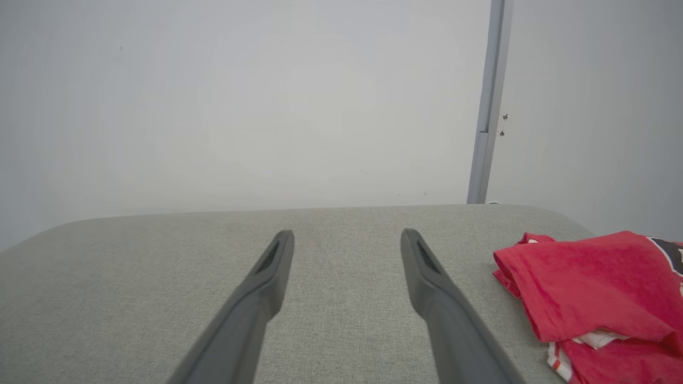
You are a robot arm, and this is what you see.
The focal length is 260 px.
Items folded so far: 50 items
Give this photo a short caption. Gripper facing a red cloth on grey
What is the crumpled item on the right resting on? The red cloth is resting on a grey, fabric-like surface.
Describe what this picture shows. Two dark gripper fingers reach over a grey textured surface with a crumpled red cloth on the right and a pale wall behind.
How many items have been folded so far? 50 items
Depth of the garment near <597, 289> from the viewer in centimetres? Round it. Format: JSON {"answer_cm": 22}
